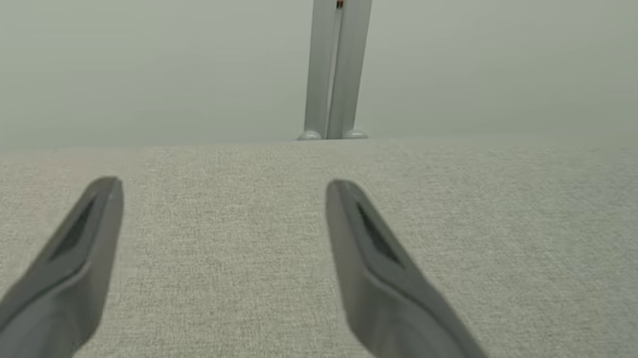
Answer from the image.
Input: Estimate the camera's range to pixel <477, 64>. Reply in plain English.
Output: The distance from the camera to pixel <477, 64> is 31.0 in.
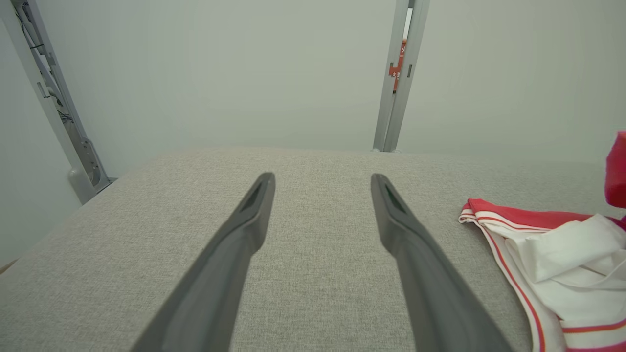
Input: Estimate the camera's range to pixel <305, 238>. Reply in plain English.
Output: The distance from the camera to pixel <305, 238> is 10.1 in.
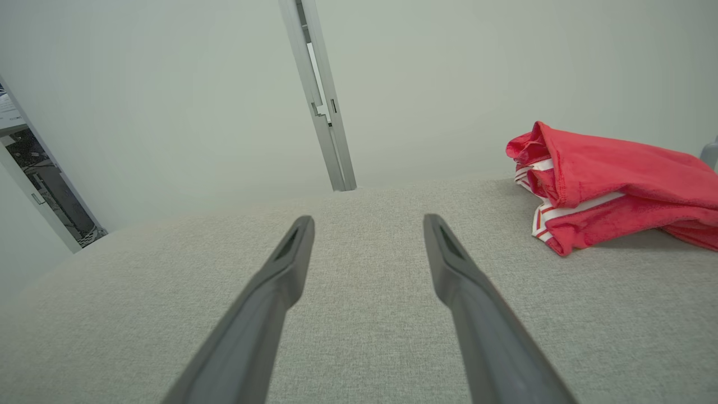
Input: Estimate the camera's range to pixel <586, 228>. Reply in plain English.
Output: The distance from the camera to pixel <586, 228> is 10.6 in.
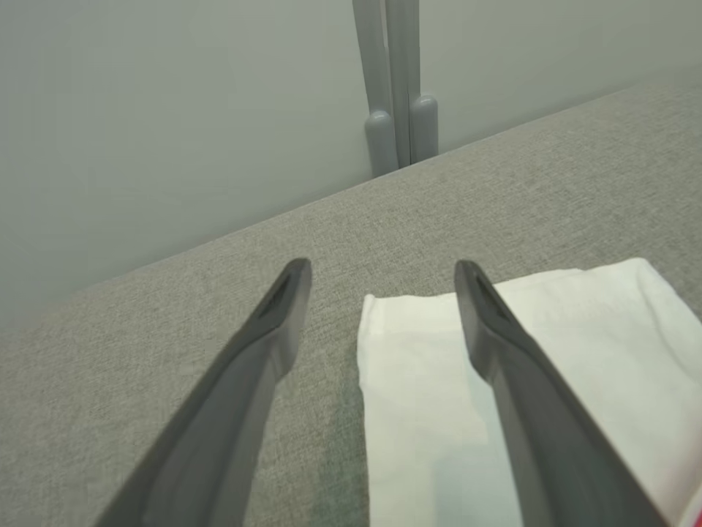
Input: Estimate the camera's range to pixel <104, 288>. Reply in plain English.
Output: The distance from the camera to pixel <104, 288> is 8.5 in.
